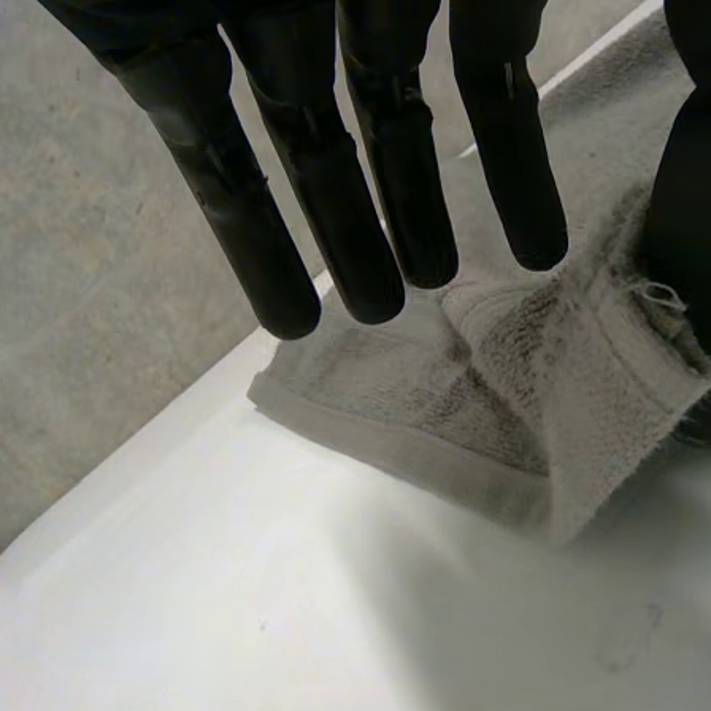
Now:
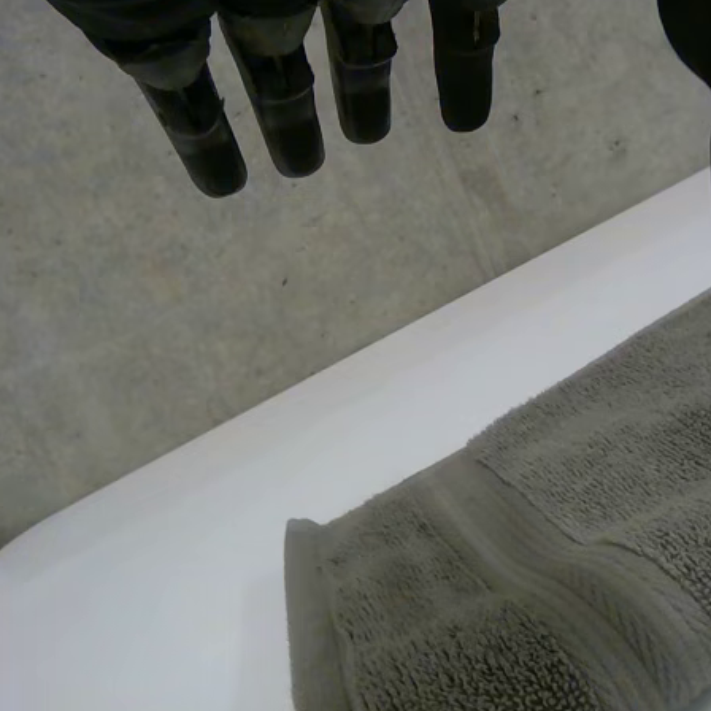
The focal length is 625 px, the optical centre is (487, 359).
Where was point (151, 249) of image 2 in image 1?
[63, 219]
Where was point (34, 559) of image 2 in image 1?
[34, 556]
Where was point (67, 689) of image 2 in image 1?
[114, 635]
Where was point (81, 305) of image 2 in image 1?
[3, 293]
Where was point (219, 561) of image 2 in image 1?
[231, 486]
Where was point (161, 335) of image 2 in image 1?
[100, 308]
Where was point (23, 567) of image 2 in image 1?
[25, 566]
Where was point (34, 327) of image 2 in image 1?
out of view
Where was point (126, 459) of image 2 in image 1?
[100, 444]
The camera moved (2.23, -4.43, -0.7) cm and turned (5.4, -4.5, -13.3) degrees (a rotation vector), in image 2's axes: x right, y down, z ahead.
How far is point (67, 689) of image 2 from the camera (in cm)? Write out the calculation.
Match in image 1: (114, 635)
Lens distortion: small
Without the rotation = (114, 635) rotated by (-5.4, 4.5, 13.3) degrees = (106, 604)
Shift in y = 604 − 689 = -85 px
Pixels from centre = 604 − 359 = 245 px
Depth = (focal length × move down − pixels from centre × move ahead) ÷ shift = (625 × (-4.43) − 245 × (-0.7)) ÷ (-85) = (-2768.75 − (-171.5)) ÷ (-85) = -2597.25 ÷ (-85) = 30.6 cm
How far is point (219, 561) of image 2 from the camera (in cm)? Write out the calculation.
Match in image 1: (231, 486)
Lens distortion: small
Without the rotation = (231, 486) rotated by (-5.4, 4.5, 13.3) degrees = (253, 487)
Shift in y = 487 − 561 = -74 px
Pixels from centre = 487 − 359 = 128 px
Depth = (focal length × move down − pixels from centre × move ahead) ÷ shift = (625 × (-4.43) − 128 × (-0.7)) ÷ (-74) = (-2768.75 − (-89.6)) ÷ (-74) = -2679.15 ÷ (-74) = 36.2 cm
